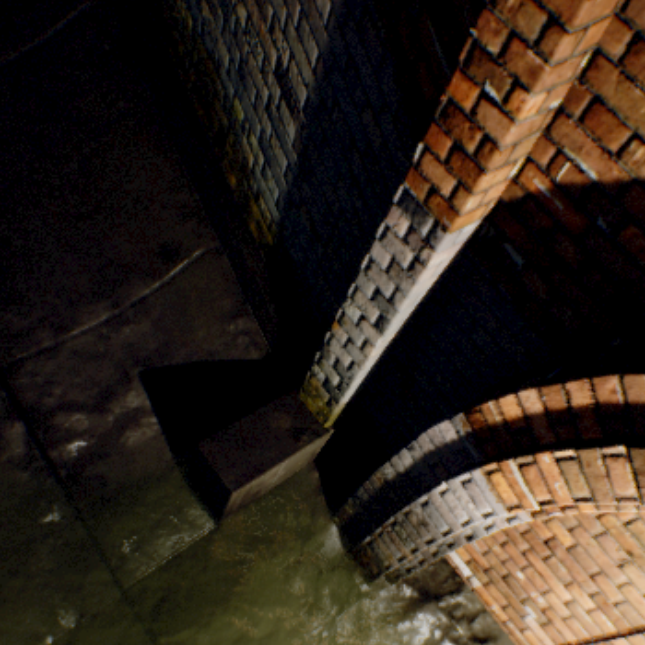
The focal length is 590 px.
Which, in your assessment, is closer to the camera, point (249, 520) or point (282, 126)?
point (282, 126)

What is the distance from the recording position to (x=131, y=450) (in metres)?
3.38

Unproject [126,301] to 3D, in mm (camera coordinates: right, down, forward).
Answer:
(-1140, -92, 3507)

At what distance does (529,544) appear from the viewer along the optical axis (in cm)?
292

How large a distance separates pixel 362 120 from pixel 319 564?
8.02 ft

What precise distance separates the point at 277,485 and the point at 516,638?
172 cm

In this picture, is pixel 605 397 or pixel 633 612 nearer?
pixel 605 397

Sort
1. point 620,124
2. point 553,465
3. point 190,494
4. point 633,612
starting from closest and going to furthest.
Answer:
point 620,124, point 553,465, point 633,612, point 190,494

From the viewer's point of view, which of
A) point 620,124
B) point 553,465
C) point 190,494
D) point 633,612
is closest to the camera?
point 620,124

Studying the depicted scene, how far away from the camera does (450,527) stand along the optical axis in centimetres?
255

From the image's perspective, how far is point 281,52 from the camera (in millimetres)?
2839

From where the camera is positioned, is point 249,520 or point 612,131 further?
point 249,520

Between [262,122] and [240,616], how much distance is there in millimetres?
2699

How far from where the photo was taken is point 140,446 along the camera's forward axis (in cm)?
340

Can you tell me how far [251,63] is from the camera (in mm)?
3021

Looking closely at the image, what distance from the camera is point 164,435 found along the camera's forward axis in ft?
11.4

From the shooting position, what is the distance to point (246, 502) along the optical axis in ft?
10.8

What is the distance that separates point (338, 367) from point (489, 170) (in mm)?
1348

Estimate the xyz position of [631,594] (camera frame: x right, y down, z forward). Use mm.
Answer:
(1425, 1257, 2533)

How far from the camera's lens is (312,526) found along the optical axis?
351 centimetres

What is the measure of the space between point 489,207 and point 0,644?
3207 mm

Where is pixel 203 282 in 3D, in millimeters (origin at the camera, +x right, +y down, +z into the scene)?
(-705, -202, 3599)

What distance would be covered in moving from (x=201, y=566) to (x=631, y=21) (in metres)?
3.19
